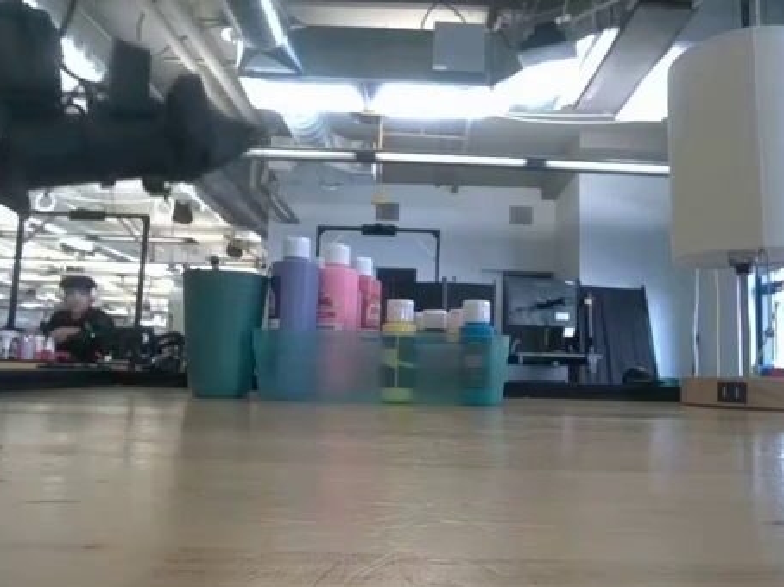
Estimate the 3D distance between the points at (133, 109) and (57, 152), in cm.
6.8
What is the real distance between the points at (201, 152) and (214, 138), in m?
0.01
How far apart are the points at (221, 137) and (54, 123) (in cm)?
12.5
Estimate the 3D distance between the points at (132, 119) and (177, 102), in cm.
6.7
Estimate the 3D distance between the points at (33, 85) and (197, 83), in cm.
12.2
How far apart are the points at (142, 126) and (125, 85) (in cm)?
3.5
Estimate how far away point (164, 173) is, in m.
0.48
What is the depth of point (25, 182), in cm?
42.2
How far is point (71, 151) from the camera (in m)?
0.43
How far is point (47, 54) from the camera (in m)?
0.44
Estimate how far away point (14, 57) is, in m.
0.42
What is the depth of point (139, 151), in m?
0.46
